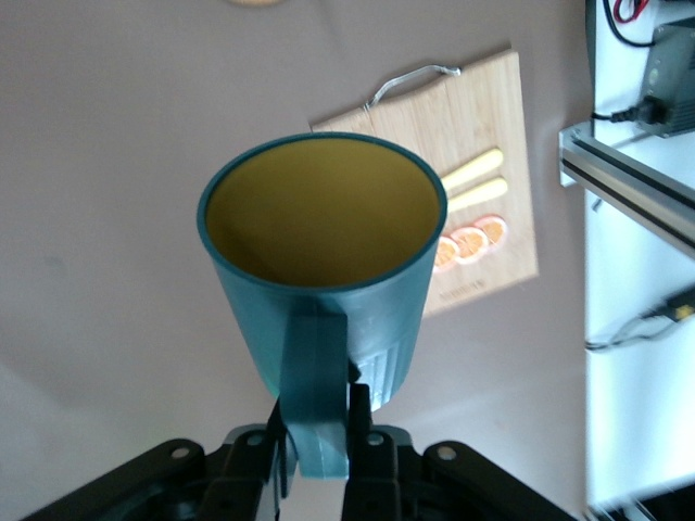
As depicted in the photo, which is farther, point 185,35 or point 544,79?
point 544,79

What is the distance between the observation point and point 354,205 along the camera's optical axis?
0.169 meters

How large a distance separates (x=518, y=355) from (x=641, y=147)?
0.396 meters

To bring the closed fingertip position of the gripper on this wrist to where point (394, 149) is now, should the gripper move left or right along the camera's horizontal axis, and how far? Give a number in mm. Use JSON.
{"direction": "right", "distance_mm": 26}

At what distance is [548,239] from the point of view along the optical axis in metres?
0.624

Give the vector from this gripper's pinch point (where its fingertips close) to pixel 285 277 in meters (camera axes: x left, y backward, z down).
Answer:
(0.019, -0.026, -0.057)

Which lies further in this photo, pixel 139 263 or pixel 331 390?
pixel 139 263

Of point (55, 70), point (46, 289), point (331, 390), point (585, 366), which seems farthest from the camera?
point (585, 366)

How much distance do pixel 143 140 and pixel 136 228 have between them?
0.113 meters

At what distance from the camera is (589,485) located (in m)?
1.156

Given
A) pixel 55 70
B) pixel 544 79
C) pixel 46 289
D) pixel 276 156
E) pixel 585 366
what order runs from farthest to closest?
pixel 585 366 → pixel 46 289 → pixel 544 79 → pixel 55 70 → pixel 276 156

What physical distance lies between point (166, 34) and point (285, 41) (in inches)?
4.45

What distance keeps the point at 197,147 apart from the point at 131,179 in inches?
3.36

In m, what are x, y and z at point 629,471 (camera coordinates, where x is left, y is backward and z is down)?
(-0.764, -1.146, 0.567)

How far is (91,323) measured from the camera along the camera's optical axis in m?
0.578

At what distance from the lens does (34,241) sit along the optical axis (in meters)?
0.497

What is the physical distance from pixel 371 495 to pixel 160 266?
0.525m

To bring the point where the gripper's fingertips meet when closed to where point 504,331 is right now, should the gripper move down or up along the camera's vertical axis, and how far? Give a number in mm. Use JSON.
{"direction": "down", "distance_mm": 53}

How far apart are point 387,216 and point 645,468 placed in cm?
139.3

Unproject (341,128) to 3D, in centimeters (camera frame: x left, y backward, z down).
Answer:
(1.1, -46.8, -15.2)

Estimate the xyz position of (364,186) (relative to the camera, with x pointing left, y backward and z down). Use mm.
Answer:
(-5, -162, -30)

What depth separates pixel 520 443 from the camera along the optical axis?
37.76 inches

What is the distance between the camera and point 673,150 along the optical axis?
1.882ft

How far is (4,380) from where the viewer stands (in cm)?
61.1

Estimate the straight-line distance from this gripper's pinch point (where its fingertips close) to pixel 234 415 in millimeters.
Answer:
639

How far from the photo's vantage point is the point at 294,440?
0.399 ft
